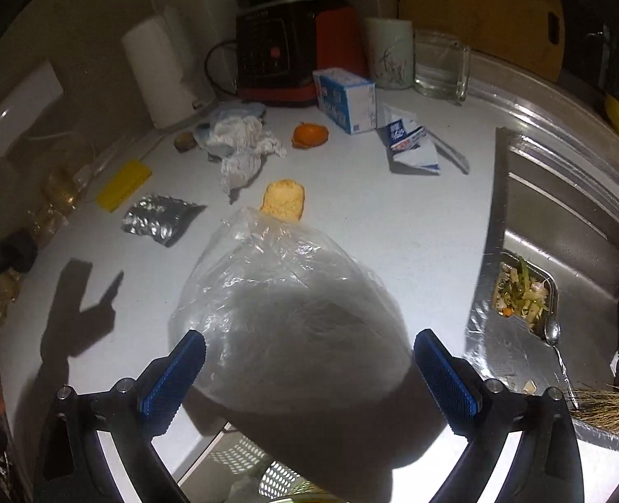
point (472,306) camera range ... 0.145 metres
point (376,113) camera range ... 0.269 metres
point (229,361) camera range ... 0.147 metres
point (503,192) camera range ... 0.201 metres
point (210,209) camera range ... 0.241 metres
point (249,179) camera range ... 0.258 metres
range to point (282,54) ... 0.290 metres
